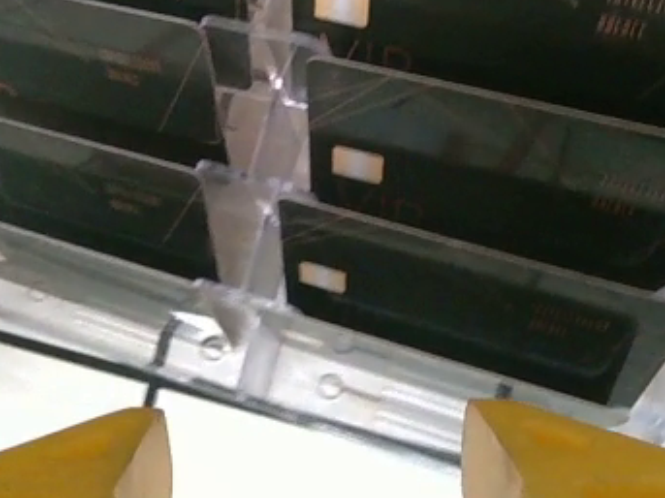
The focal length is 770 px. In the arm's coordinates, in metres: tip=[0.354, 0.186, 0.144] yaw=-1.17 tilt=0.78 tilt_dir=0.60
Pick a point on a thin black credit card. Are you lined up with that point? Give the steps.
Thin black credit card: at (588, 338)
Spot straight below the gripper: (400, 416)
Offset right in the picture ≈ 0.045 m
Offset up in the picture ≈ 0.017 m
Picture right, in the arm's axes = (cos(yaw), sin(yaw)) = (cos(-1.17), sin(-1.17)) = (0.390, -0.921)
Picture up, in the arm's axes = (-sin(yaw), cos(yaw)) = (0.921, 0.390)
Move = offset right · picture right + offset up · picture up = 0.045 · (0.390, -0.921) + 0.017 · (0.921, 0.390) = (0.033, -0.035) m
Target = tip + move = (0.354, 0.186) + (0.033, -0.035) = (0.387, 0.151) m
Distance to move = √(0.033² + (-0.035)²) = 0.048 m
Lined up (within 0.02 m)? 0.048 ≥ 0.02, so no
